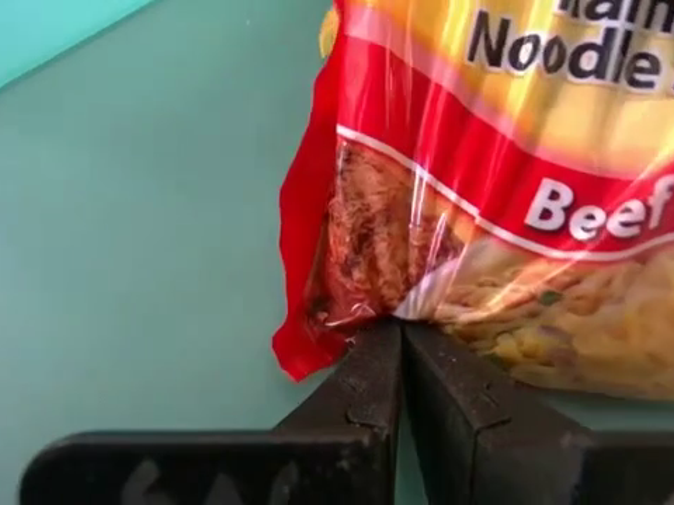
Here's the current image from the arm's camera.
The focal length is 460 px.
Pixel <145, 147> is at a depth of 121 mm.
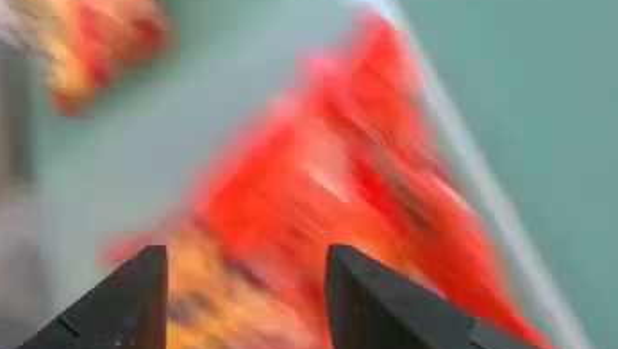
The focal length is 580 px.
Pixel <508, 237> is at a depth of 232 mm.
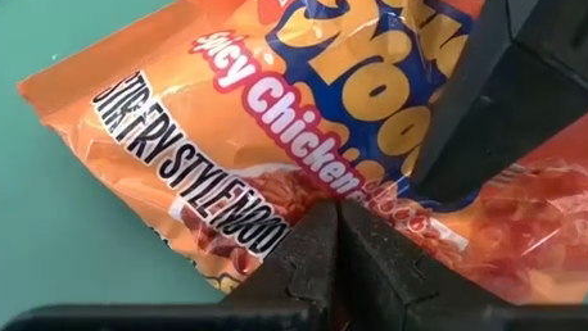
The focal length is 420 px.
Pixel <220, 5> is at a depth of 110 mm.
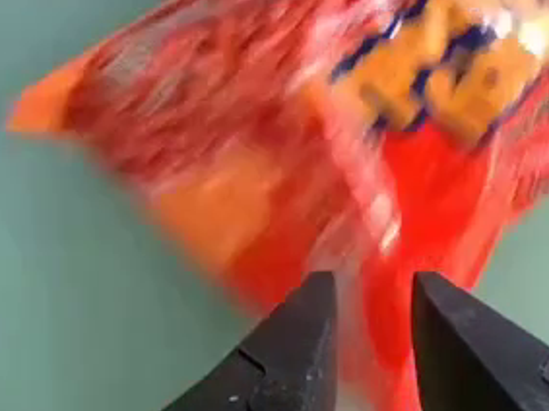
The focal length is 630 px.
Pixel <39, 66> is at a depth of 187 mm.
